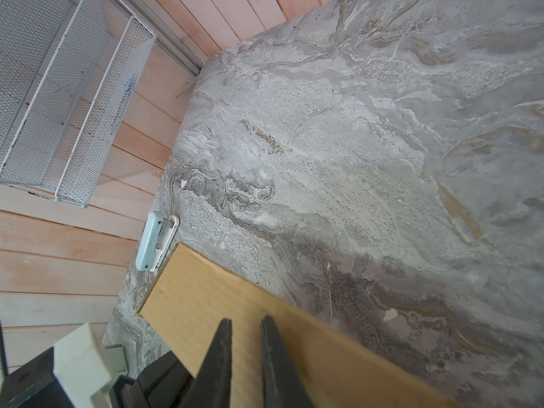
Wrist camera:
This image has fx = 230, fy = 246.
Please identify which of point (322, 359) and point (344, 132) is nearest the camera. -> Point (322, 359) is closer to the camera.
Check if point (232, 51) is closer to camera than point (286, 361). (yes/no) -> no
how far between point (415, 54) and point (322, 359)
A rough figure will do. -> About 303 millimeters apart.
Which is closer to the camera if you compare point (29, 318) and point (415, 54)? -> Point (415, 54) is closer to the camera.
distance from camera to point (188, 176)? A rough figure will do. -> The depth is 455 millimeters.
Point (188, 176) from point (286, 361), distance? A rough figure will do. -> Around 434 millimeters.
